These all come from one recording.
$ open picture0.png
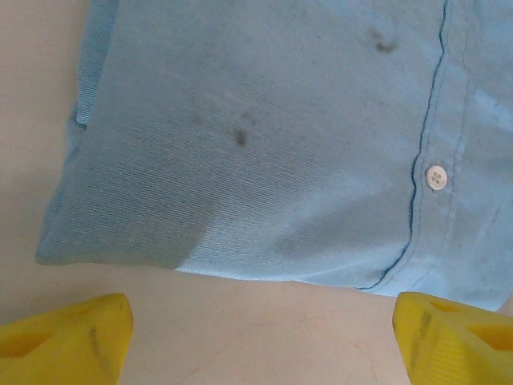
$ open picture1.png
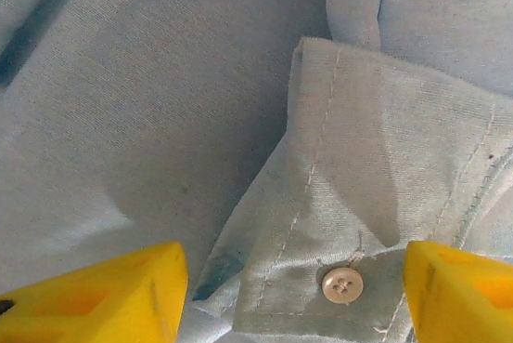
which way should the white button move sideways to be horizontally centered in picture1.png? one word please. Left.
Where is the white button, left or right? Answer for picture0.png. Right.
